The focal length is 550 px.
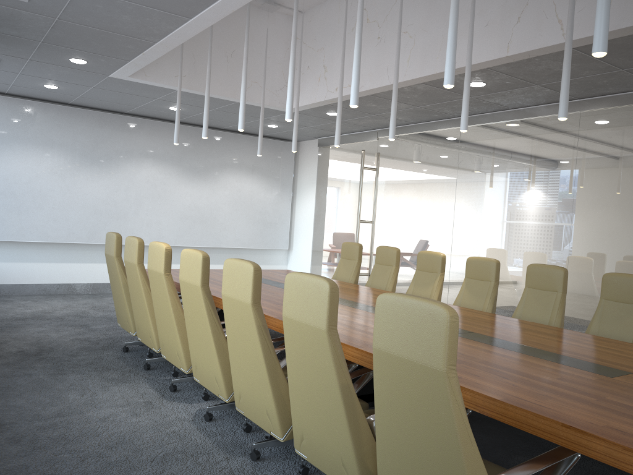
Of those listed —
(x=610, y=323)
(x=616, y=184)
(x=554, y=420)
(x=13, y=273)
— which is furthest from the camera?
(x=13, y=273)

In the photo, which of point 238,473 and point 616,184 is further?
point 616,184

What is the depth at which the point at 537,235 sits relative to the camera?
300 inches

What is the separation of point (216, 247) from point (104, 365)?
6000 millimetres

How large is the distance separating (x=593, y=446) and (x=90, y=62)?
6.90 m

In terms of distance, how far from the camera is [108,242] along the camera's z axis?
20.5ft

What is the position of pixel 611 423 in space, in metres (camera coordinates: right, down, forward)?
(1.29, 0.82, 2.40)

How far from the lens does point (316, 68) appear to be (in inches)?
331

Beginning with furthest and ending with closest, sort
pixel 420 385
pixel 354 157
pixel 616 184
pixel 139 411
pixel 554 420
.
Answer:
1. pixel 354 157
2. pixel 616 184
3. pixel 139 411
4. pixel 554 420
5. pixel 420 385

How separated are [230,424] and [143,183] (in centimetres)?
734

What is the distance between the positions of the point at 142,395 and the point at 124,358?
1.32 m

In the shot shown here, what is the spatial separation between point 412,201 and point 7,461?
24.4 ft

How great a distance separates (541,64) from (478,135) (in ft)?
8.96

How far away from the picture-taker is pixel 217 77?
327 inches

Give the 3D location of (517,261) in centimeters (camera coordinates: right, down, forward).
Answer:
(288, 35, 787)

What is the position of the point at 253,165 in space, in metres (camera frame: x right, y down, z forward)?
(-1.40, -1.59, 12.10)

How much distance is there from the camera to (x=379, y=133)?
1039 cm

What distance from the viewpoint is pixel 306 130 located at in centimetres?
1111

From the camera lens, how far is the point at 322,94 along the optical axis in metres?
8.25

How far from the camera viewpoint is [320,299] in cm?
280

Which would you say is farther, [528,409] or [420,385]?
[528,409]

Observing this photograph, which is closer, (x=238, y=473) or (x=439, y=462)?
(x=439, y=462)

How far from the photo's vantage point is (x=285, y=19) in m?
8.92
